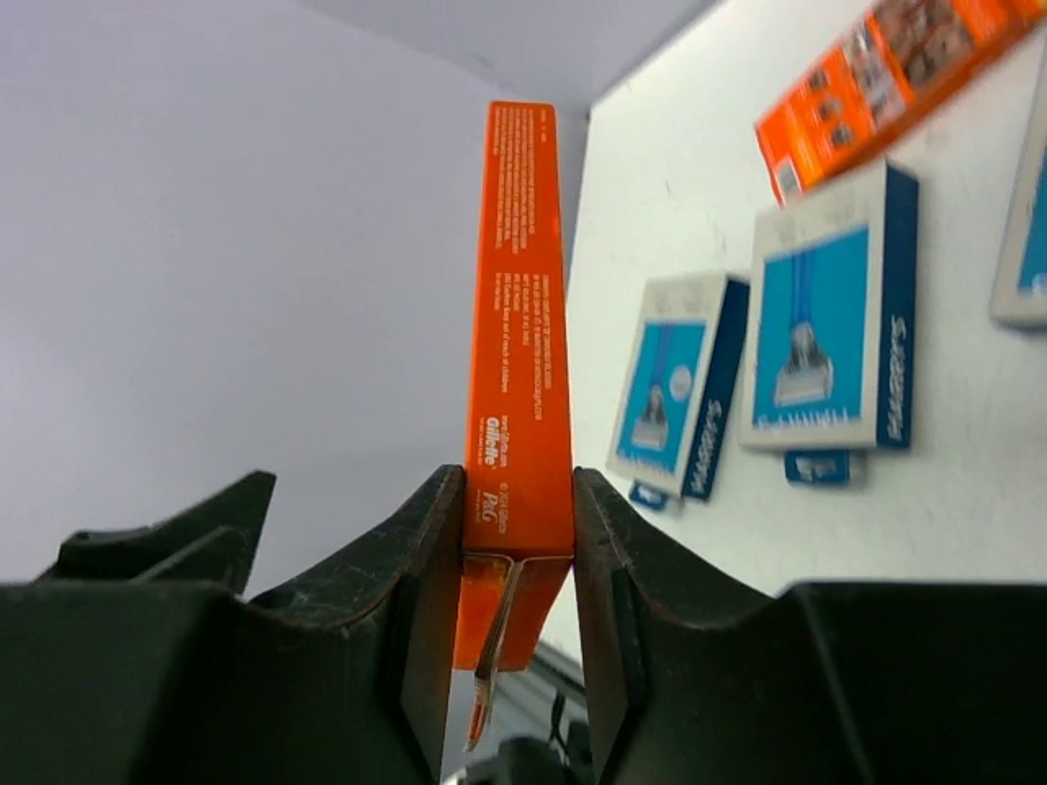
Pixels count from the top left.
open gripper how much for the orange pack at <517, 535>? 0.023 meters
Quick question, how long is the orange pack at <517, 535>? 0.180 meters
Along the viewing direction, how far away is the orange pack at <517, 535>? 0.132 meters
